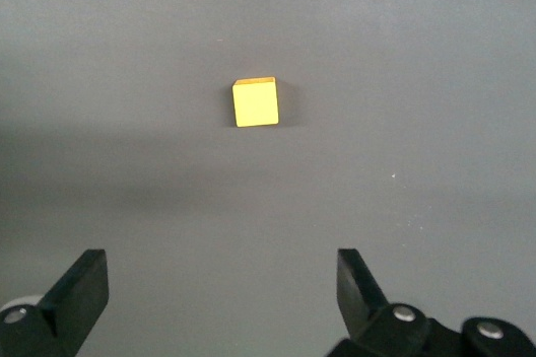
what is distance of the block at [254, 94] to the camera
Depth: 0.462 m.
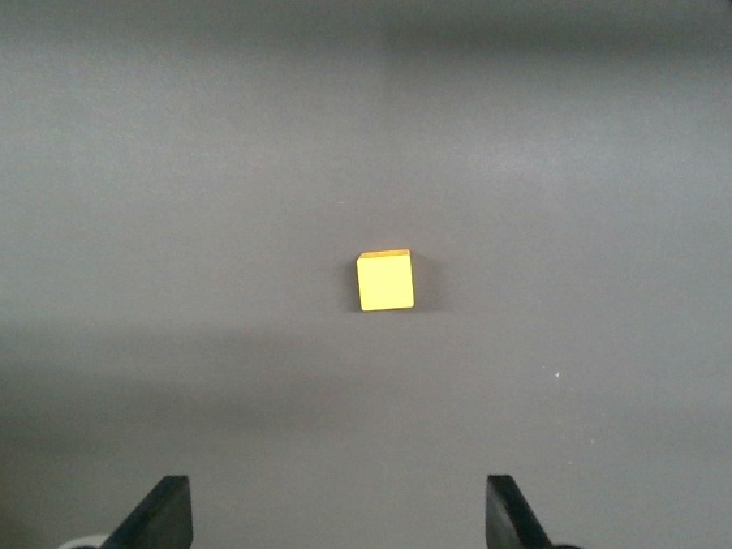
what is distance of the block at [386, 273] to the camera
Depth: 0.476 m.
